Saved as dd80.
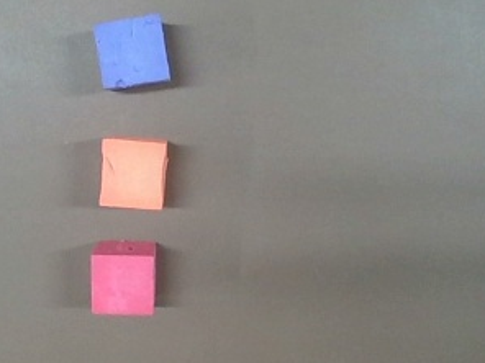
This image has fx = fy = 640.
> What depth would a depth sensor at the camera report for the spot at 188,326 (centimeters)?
66.6 centimetres
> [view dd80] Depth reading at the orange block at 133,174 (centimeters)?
59.0 centimetres
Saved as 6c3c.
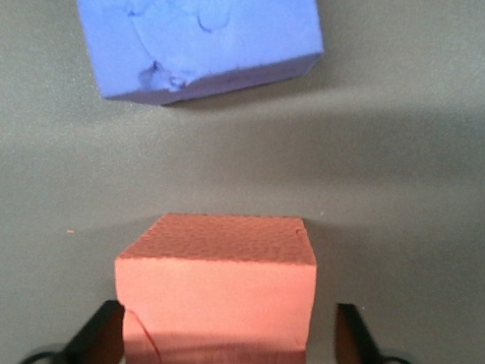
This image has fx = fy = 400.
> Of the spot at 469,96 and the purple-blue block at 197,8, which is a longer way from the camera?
the spot at 469,96
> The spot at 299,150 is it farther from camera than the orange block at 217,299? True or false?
true
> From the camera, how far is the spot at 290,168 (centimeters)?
16.5 centimetres
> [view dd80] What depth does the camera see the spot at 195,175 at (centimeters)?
64.9 centimetres
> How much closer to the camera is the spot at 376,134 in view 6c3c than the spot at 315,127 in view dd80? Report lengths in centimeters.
49.4 centimetres
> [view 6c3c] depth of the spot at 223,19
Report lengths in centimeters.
10.2 centimetres
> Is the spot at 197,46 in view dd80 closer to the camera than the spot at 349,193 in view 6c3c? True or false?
false
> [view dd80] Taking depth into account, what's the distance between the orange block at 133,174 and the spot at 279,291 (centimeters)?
20.4 centimetres
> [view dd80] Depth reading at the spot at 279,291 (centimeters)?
67.2 centimetres
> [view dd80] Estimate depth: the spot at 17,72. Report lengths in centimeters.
61.7 centimetres
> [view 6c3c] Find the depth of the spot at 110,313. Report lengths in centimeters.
14.1 centimetres
